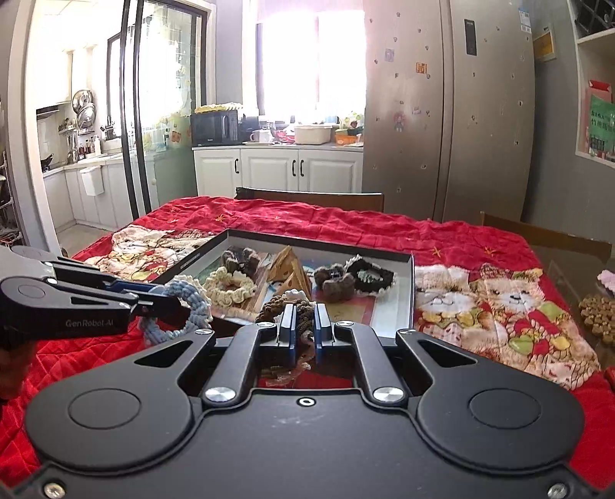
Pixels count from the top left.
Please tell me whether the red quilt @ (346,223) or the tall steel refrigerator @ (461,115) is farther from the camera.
The tall steel refrigerator.
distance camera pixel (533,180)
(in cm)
114.5cm.
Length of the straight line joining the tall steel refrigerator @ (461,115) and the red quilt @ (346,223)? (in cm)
102.3cm.
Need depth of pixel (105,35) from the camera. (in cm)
233.7cm.
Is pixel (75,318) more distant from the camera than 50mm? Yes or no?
Yes.
